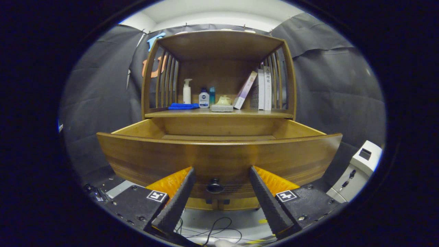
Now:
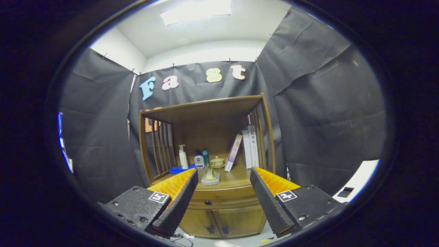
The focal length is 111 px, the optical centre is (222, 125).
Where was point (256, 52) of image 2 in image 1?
[271, 26]
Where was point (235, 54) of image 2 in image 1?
[250, 23]
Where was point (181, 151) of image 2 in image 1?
[186, 85]
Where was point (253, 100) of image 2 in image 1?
[274, 42]
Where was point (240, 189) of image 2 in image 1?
[259, 116]
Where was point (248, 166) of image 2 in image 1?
[260, 105]
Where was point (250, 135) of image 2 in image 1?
[265, 75]
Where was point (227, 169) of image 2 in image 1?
[238, 106]
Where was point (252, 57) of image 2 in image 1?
[267, 29]
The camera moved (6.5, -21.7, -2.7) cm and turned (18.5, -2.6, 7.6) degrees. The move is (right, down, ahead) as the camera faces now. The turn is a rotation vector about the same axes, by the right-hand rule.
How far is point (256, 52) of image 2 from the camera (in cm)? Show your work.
Match in image 1: (271, 26)
Lens distortion: too large to triangulate
Depth by eye: about 149.4 cm
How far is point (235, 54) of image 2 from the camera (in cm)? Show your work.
Match in image 1: (250, 23)
Lens distortion: too large to triangulate
Depth by eye: about 146.5 cm
